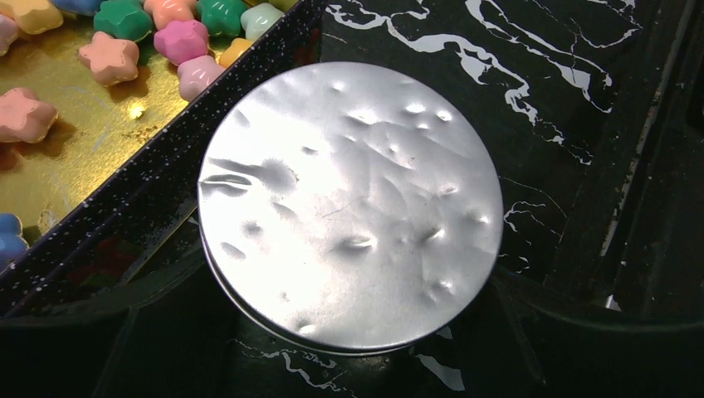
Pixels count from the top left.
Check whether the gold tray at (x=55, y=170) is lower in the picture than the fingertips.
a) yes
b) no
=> b
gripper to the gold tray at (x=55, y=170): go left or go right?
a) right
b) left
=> b
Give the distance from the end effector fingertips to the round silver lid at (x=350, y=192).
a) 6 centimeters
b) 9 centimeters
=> a
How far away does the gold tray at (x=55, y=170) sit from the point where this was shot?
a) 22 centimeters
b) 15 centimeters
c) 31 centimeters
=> b
